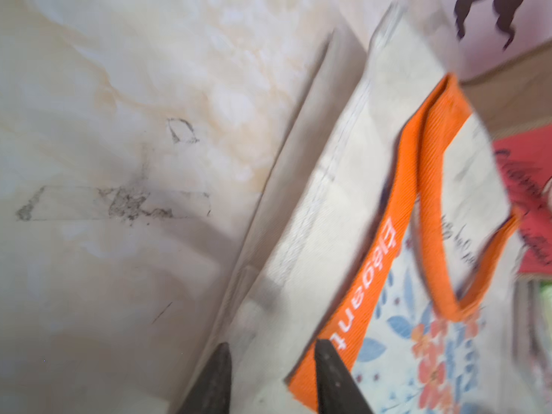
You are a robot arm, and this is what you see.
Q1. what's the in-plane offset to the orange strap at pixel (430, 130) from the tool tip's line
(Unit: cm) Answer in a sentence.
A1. Slide 11 centimeters to the right and 6 centimeters up.

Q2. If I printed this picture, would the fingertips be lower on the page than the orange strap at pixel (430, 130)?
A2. Yes.

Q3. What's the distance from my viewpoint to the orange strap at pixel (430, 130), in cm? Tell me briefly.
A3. 18 centimeters from the camera.

